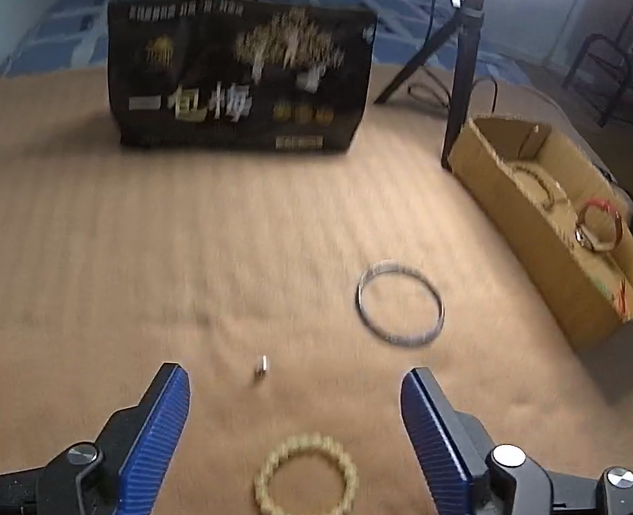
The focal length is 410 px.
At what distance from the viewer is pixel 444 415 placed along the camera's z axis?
88 millimetres

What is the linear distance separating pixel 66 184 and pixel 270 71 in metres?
0.21

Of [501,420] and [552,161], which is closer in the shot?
[501,420]

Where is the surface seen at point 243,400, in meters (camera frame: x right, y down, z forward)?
(-0.044, 0.088, 0.243)

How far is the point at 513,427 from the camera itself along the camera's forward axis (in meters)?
0.26

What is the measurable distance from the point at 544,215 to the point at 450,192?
0.12 m

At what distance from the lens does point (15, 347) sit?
0.22m

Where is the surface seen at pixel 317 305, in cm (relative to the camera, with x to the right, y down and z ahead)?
(0.1, 3.4, 29.7)

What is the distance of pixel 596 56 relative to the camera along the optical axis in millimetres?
1540

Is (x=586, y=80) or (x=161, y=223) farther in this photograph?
(x=586, y=80)

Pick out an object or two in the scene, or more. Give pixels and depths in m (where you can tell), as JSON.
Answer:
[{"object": "cardboard box", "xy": [553, 220]}, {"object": "small silver ring", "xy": [261, 368]}, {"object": "cream bead bracelet", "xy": [306, 481]}, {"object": "thin metal bangle", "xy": [400, 312]}, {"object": "tripod", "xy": [466, 45], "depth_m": 0.378}, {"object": "black snack bag", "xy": [241, 75], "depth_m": 0.338}]

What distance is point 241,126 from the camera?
36.7 centimetres

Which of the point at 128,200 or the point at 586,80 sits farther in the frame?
the point at 586,80

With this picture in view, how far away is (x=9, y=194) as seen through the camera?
297 mm

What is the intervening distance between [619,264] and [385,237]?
0.30 meters

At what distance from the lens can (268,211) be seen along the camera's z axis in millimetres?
344

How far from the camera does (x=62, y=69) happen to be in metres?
0.47

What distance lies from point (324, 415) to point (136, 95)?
0.992ft
